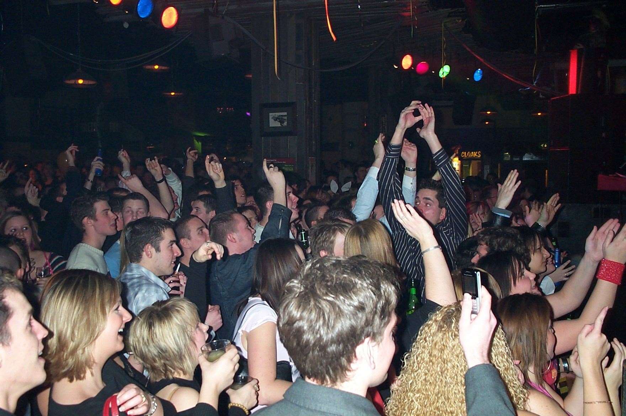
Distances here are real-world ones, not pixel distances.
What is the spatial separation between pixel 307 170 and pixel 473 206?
3.00 metres

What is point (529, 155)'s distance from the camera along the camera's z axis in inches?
570

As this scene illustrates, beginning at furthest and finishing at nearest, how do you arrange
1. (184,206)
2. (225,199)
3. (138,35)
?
(138,35) → (184,206) → (225,199)

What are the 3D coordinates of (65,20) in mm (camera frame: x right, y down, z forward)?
(-3792, -2871, 7812)

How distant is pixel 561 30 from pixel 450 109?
10.7m

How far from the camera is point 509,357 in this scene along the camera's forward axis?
1478mm

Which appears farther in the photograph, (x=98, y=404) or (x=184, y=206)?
(x=184, y=206)

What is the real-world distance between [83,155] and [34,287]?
10.5 meters

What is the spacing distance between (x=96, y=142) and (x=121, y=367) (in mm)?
12031

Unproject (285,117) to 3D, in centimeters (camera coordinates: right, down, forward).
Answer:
(-41, -132, 743)

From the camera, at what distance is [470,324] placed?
1.29 meters

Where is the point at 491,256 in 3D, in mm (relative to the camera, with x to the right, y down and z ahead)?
(909, 246, 2598)

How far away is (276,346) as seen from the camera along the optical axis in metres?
2.18

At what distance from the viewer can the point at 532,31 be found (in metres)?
4.83

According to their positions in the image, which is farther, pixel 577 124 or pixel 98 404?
pixel 577 124

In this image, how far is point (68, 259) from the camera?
137 inches

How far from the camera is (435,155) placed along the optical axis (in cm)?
328

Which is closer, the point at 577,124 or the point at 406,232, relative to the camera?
the point at 406,232

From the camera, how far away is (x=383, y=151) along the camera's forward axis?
4117 mm

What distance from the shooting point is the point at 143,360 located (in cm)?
189

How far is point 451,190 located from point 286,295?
2.13m

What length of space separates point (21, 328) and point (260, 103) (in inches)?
254

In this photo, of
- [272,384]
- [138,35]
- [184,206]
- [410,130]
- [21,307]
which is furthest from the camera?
[138,35]
